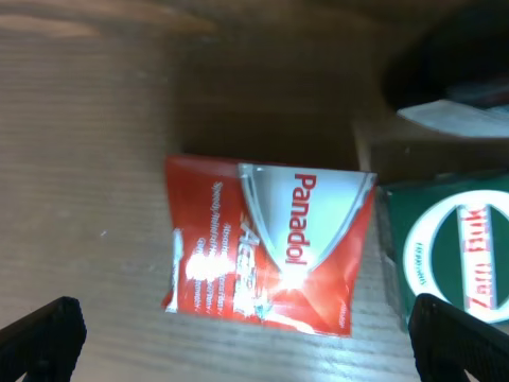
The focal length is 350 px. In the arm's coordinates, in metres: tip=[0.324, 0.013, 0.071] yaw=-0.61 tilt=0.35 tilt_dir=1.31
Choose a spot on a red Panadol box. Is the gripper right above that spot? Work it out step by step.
Red Panadol box: pixel (269, 221)
Going straight down, the gripper lands at: (249, 259)
Error right in the image ~ 0.008 m
Error up in the image ~ 0.017 m
Image right, in the arm's axes = (cos(yaw), sin(yaw)) = (cos(-0.61), sin(-0.61)) = (0.820, -0.573)
Image up, in the arm's axes = (-sin(yaw), cos(yaw)) = (0.573, 0.820)
Move = error right * image right + error up * image up = 0.008 * (0.820, -0.573) + 0.017 * (0.573, 0.820) = (0.016, 0.009) m
New position = tip + move = (0.324, 0.013) + (0.016, 0.009) = (0.340, 0.022) m
Length of the move = sqrt(0.016**2 + 0.009**2) = 0.018 m
Lined up (within 0.02 m)? 0.018 < 0.02, so yes
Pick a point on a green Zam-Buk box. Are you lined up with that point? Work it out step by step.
Green Zam-Buk box: pixel (472, 243)
Going straight down, the gripper lands at: (249, 259)
Error right in the image ~ 0.089 m
Error up in the image ~ 0.009 m
Image right, in the arm's axes = (cos(yaw), sin(yaw)) = (cos(-0.61), sin(-0.61)) = (0.820, -0.573)
Image up, in the arm's axes = (-sin(yaw), cos(yaw)) = (0.573, 0.820)
Move = error right * image right + error up * image up = 0.089 * (0.820, -0.573) + 0.009 * (0.573, 0.820) = (0.078, -0.044) m
New position = tip + move = (0.324, 0.013) + (0.078, -0.044) = (0.402, -0.031) m
Length of the move = sqrt(0.078**2 + (-0.044)**2) = 0.090 m
Lined up (within 0.02 m)? 0.090 >= 0.02, so no
